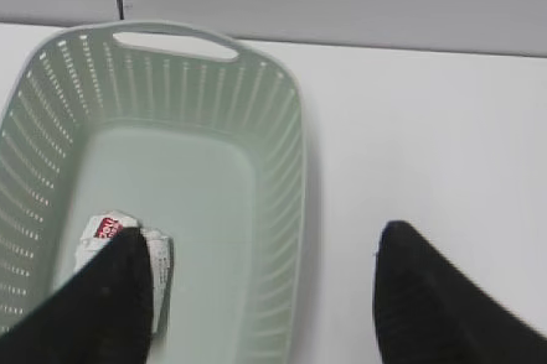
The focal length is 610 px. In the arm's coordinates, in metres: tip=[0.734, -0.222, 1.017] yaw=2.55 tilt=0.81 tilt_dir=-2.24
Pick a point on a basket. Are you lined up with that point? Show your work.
Basket: pixel (187, 143)
Where the gripper would land if it went straight down: (227, 347)
Gap right in the picture ≈ -0.027 m
Gap up in the picture ≈ 0.124 m
Picture right, in the arm's axes = (cos(yaw), sin(yaw)) = (cos(2.55), sin(2.55)) = (-0.830, 0.558)
Picture up, in the arm's axes = (-sin(yaw), cos(yaw)) = (-0.558, -0.830)
Move = gap right × picture right + gap up × picture up = -0.027 × (-0.830, 0.558) + 0.124 × (-0.558, -0.830) = (-0.047, -0.118) m
Target = tip + move = (0.734, -0.222) + (-0.047, -0.118) = (0.687, -0.340) m
Length of the move = √((-0.047)² + (-0.118)²) = 0.127 m
Lined up (within 0.02 m)? 0.127 ≥ 0.02, so no
